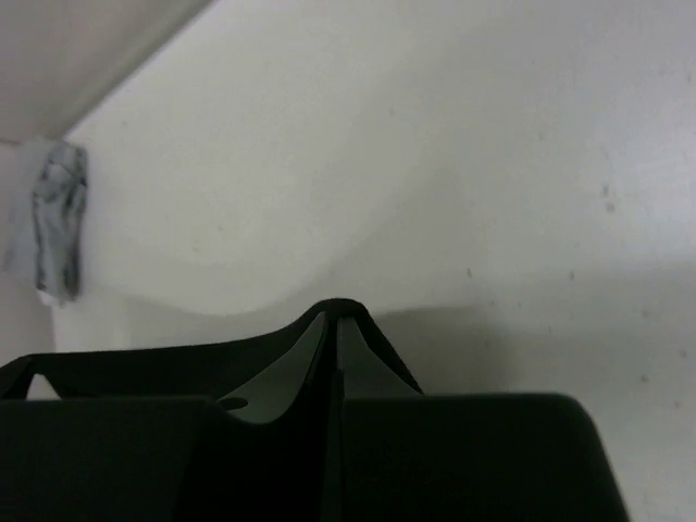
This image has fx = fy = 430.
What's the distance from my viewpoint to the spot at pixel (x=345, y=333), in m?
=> 0.120 m.
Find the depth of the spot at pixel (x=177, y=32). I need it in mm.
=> 417 mm.
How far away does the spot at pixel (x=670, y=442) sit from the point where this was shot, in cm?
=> 18.5 cm.
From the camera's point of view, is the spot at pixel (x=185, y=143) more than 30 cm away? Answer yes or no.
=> Yes.
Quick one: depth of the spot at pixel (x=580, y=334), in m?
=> 0.206 m.
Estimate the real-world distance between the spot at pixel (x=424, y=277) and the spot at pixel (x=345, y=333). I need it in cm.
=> 14.5 cm.
